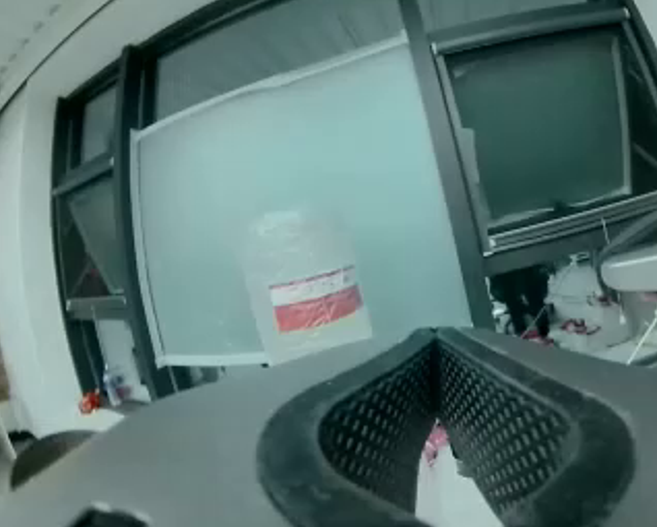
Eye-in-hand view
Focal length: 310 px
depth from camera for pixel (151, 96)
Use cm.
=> Around 170.4cm.
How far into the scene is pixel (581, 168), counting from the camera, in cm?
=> Depth: 98.0cm.
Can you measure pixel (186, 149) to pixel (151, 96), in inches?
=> It comes to 22.8in.
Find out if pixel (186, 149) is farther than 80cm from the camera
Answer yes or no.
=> yes
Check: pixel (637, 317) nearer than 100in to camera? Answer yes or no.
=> yes
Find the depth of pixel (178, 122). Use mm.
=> That's 1542mm.
